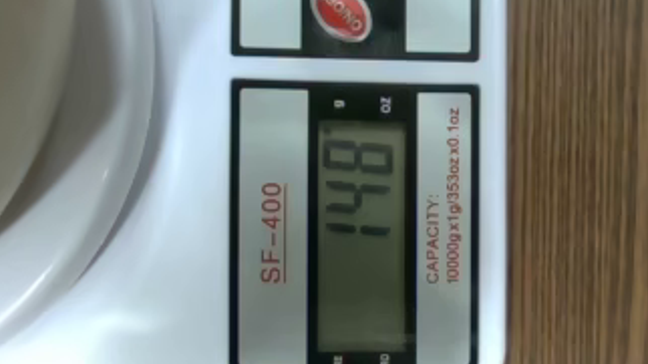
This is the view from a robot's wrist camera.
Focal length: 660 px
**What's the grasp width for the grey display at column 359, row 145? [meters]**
~0.020 meters

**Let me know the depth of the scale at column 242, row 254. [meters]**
~0.145 meters

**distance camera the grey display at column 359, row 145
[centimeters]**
~14.7 centimeters

